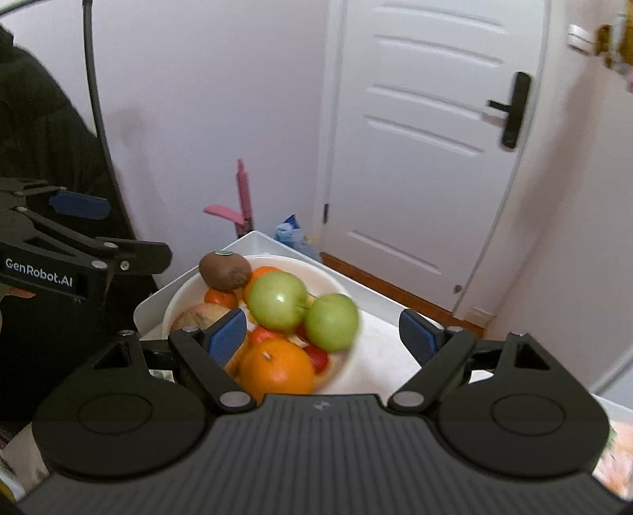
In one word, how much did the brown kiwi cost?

Unknown

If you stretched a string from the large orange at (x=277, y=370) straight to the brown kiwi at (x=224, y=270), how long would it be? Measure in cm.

11.4 cm

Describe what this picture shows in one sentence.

A dark gripper with blue pads is in front of a bowl of mixed fruit on a white surface, with a closed white door in the background.

